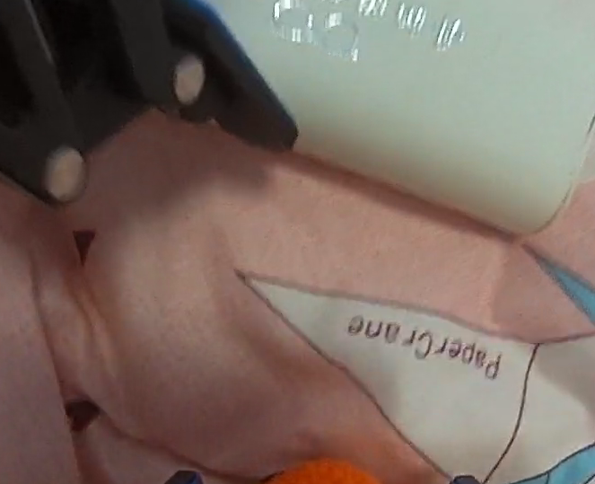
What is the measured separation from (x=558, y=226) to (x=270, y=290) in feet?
0.27

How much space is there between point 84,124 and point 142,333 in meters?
0.10

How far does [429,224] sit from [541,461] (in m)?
0.07

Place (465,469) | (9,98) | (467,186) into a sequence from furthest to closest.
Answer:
(465,469), (467,186), (9,98)

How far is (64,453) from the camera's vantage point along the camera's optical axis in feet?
0.58

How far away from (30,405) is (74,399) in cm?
2.9

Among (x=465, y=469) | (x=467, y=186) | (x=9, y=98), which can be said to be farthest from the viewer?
(x=465, y=469)

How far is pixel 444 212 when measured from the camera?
0.19 meters

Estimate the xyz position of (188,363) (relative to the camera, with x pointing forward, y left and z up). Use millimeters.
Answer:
(190, 31, -34)

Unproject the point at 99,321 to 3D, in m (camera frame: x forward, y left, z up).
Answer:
(0.190, 0.058, -0.022)

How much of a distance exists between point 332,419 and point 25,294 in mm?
91

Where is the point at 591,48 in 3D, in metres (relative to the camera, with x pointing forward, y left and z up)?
(0.144, -0.068, 0.047)

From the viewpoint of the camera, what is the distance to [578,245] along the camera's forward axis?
0.18 m

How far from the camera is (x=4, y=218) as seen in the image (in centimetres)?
16.1

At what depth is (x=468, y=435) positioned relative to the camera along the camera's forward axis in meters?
0.18

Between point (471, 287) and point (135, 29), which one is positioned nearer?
point (135, 29)

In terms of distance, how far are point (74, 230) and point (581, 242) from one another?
0.464 ft

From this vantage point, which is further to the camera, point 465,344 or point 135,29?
point 465,344

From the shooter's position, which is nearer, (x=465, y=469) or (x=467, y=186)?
(x=467, y=186)

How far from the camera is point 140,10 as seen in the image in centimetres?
8.9

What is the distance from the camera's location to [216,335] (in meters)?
0.19

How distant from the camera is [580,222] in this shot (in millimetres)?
177

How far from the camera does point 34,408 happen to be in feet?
0.53
